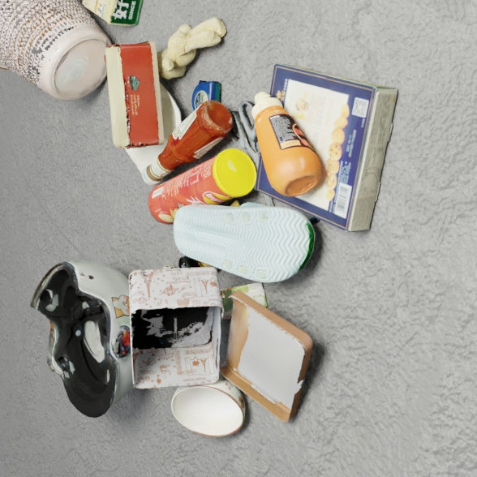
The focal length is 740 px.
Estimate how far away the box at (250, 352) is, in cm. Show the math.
Opposite edges: (133, 343), (313, 343)
Real span parallel to the image plane: about 25.3 cm
Apparent span = 313 - 133 = 180 px
Distance = focal length * real span / apparent span = 740 * 25.3 / 180 = 104.0 cm
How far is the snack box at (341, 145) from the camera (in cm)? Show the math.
Opposite edges: (339, 78), (309, 215)
Real span parallel to the image plane: about 18.1 cm
Apparent span = sqrt((339 - 309)^2 + (215 - 78)^2) = 140 px
Distance = focal length * real span / apparent span = 740 * 18.1 / 140 = 95.7 cm
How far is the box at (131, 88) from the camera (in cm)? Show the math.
Opposite edges: (131, 43), (141, 147)
Real span parallel to the image plane: about 16.8 cm
Apparent span = sqrt((141 - 131)^2 + (147 - 43)^2) = 104 px
Distance = focal length * real span / apparent span = 740 * 16.8 / 104 = 119.5 cm
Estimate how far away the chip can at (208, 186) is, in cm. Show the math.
Opposite edges: (151, 214), (254, 162)
Real span parallel to the image plane: about 17.7 cm
Apparent span = sqrt((254 - 151)^2 + (214 - 162)^2) = 115 px
Distance = focal length * real span / apparent span = 740 * 17.7 / 115 = 113.9 cm
